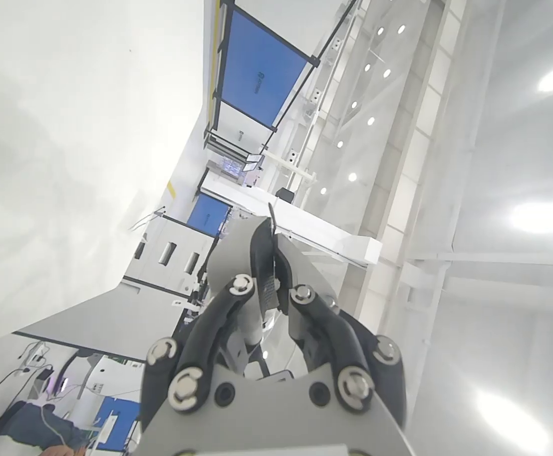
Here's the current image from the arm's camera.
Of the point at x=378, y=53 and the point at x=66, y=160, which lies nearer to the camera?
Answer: The point at x=66, y=160.
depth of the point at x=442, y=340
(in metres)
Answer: About 2.60 meters.
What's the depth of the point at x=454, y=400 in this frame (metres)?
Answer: About 2.33 meters.
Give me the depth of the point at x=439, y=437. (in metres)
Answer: About 2.31 meters.
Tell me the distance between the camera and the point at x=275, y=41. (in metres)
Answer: About 2.06 meters.
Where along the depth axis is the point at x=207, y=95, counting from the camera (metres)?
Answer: About 2.89 meters.
